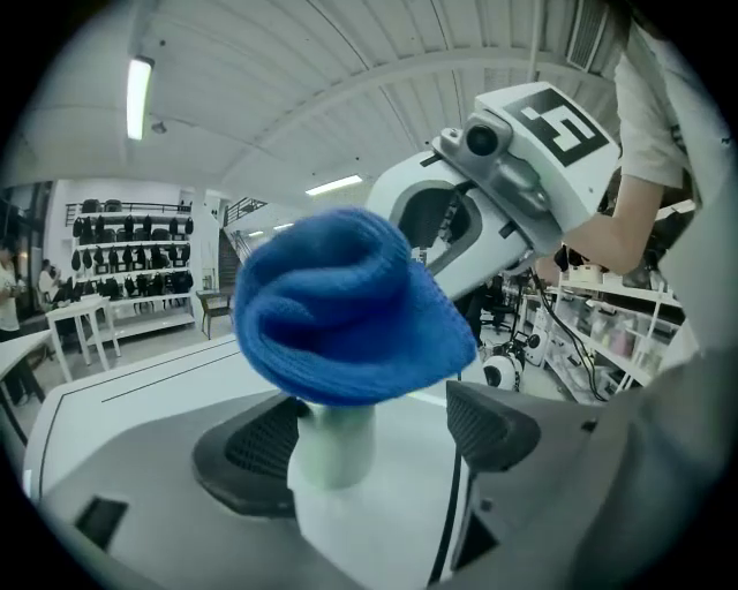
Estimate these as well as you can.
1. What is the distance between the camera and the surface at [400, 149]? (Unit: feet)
6.9
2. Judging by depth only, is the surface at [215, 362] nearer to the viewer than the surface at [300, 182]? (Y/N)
Y.
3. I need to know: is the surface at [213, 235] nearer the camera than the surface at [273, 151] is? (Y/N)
N.
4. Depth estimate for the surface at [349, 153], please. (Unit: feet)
7.4
